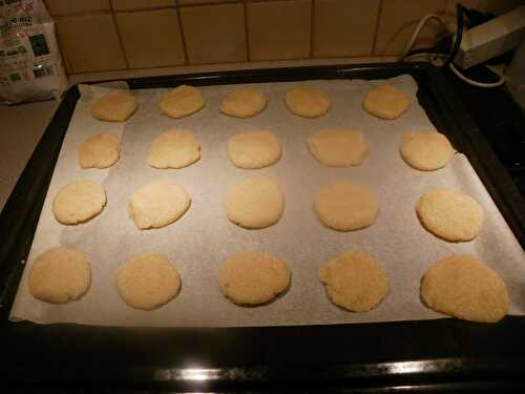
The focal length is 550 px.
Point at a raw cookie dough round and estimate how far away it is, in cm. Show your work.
Pixel: (465, 289)
Edge pixels: (424, 275), (507, 304)
Span in the image = sqrt((507 - 424)^2 + (304 - 275)^2) = 88 px
Physical span: about 6.7 cm
Distance from the camera = focal length * physical span / span in the image = 550 * 6.7 / 88 = 41.9 cm
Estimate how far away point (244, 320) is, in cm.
41.5
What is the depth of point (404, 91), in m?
0.571
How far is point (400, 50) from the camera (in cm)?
61.5
